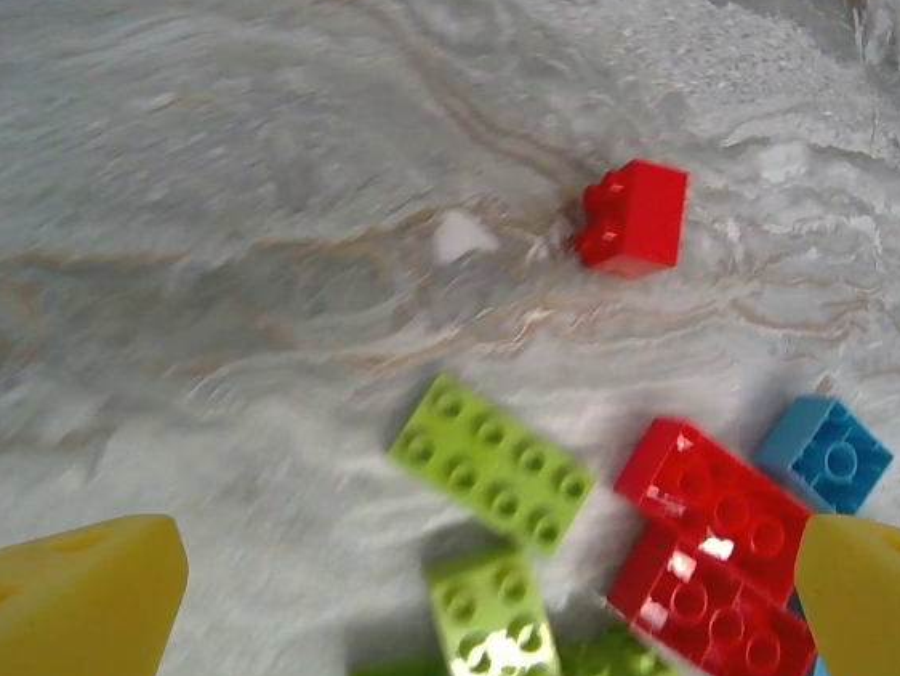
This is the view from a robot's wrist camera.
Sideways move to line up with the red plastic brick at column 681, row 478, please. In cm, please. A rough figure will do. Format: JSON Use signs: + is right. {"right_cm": 6}
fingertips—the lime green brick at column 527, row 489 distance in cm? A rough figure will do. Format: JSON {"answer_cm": 11}
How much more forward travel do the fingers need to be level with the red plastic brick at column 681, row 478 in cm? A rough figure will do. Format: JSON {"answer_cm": 9}
